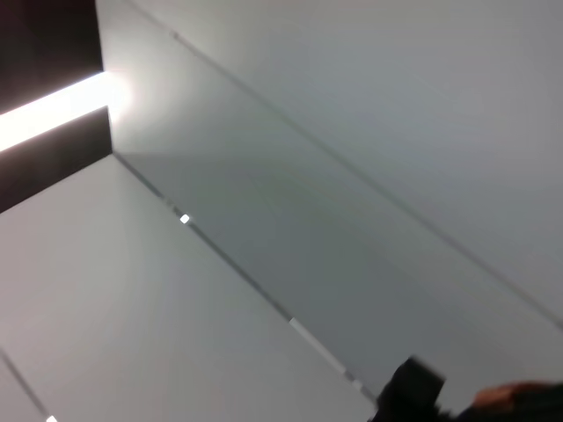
What is the depth value of the point at [104, 241] (centimeters)?
107.9 centimeters.
Work out how far the point at [513, 179] is from the camera's viewpoint. I need it in centimeters.
54.3 centimeters.
camera to the point at [193, 101] distance pls
I need it in centimeters.
88.4 centimeters.
how far away is the point at [435, 219] from the camera in this shot
I need it in centimeters.
64.4 centimeters.
How far is the point at [491, 281] from me, looking through this camera (centimeters)?
63.1 centimeters.
camera to the point at [493, 322] distance pls
I need it in centimeters.
66.0 centimeters.
What's the z-distance of the point at [393, 69] from the camera (centimeters)?
57.6 centimeters.
